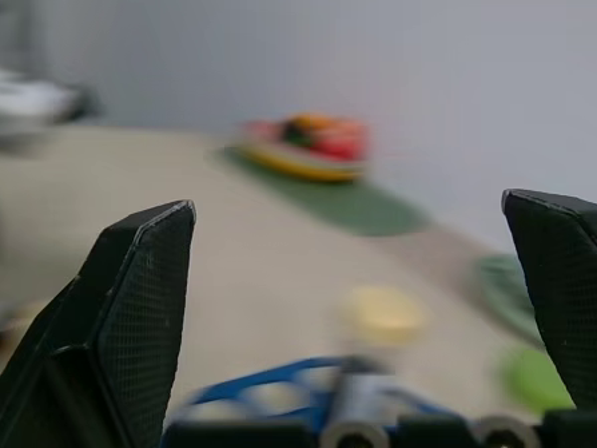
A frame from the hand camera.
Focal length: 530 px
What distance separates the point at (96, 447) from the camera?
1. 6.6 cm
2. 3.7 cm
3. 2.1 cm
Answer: 1
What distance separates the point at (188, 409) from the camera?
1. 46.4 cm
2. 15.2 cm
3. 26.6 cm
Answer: 3
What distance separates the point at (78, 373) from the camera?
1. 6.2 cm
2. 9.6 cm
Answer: 1
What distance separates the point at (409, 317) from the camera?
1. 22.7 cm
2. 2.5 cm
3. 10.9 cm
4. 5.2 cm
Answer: 1
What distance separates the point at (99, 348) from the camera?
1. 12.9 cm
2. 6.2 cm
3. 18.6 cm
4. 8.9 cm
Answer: 2
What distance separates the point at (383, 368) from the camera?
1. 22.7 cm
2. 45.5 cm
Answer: 1
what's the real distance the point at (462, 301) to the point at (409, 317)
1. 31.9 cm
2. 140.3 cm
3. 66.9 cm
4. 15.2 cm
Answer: 1
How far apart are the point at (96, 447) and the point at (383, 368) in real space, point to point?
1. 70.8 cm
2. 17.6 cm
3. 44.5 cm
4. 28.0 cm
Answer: 2
